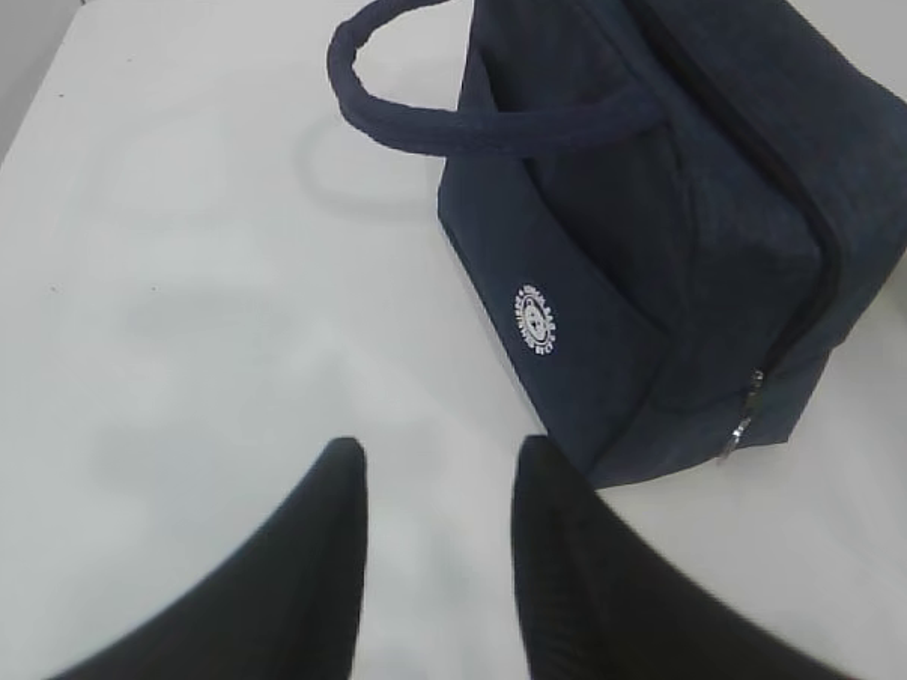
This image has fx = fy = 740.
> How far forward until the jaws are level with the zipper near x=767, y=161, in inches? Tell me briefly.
About 6.6 inches along the axis.
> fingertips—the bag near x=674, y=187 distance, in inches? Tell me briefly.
The fingertips are 6.9 inches from the bag near x=674, y=187.
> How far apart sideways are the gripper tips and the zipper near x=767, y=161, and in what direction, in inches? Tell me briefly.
It's 4.7 inches to the right.
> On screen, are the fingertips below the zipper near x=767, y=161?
Yes.
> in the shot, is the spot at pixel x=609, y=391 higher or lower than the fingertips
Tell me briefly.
The spot at pixel x=609, y=391 is higher in the shot.
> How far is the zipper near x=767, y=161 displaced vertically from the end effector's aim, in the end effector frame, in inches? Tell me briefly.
I'd say 0.8 inches up.
